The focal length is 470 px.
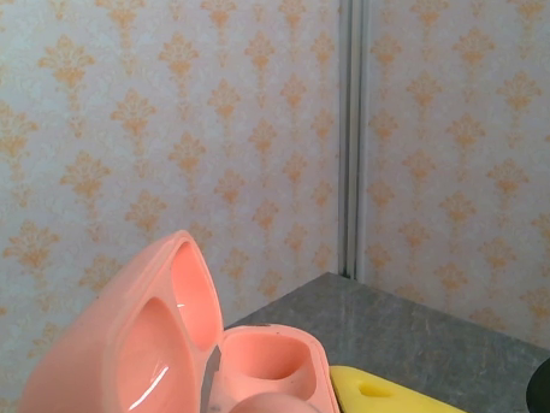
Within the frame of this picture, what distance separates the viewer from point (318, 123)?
0.81m

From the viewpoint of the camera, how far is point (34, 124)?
1.578 feet

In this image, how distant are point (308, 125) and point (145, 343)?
29.41 inches

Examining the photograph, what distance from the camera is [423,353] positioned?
665 mm

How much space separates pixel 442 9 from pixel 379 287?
19.58 inches

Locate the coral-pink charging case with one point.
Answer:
[183, 409]

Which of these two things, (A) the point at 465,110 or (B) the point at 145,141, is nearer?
(B) the point at 145,141

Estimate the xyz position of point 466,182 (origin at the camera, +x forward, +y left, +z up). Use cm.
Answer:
(75.2, -30.0, 3.8)

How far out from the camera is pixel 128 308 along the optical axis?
0.06m

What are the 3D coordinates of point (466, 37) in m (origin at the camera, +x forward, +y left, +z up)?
(0.700, -0.279, 0.245)

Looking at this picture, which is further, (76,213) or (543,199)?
(543,199)

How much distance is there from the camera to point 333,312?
2.537 ft

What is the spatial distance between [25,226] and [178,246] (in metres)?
0.48

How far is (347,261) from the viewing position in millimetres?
929

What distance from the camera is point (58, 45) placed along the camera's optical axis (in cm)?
48.4

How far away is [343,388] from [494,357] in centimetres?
66.9

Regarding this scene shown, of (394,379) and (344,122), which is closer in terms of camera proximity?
(394,379)

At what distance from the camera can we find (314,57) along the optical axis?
77.4 cm
